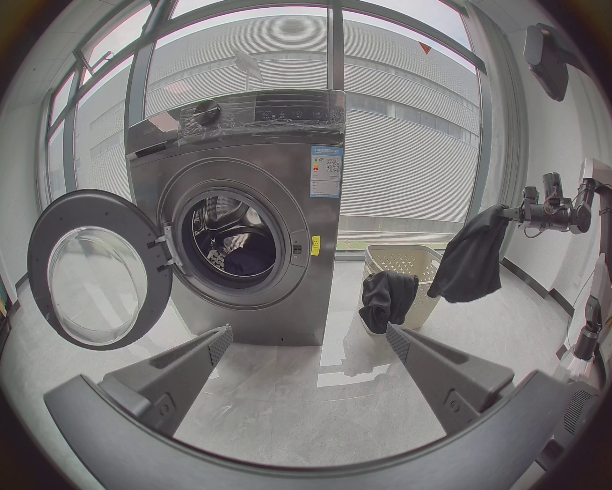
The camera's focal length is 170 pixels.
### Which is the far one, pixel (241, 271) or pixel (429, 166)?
Pixel (429, 166).

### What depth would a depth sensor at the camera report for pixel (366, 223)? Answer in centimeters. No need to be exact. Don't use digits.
One hundred twenty-seven centimetres.

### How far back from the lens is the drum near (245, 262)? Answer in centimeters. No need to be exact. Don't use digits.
Fifty-eight centimetres.

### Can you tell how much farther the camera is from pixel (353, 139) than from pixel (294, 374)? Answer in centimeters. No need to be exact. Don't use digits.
Forty-seven centimetres.

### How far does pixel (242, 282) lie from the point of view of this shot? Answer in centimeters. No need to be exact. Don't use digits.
Fifty-three centimetres.

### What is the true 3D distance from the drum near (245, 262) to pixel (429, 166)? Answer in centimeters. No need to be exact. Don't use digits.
One hundred forty-nine centimetres.

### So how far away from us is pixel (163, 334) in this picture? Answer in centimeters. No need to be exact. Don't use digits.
Fifty-nine centimetres.

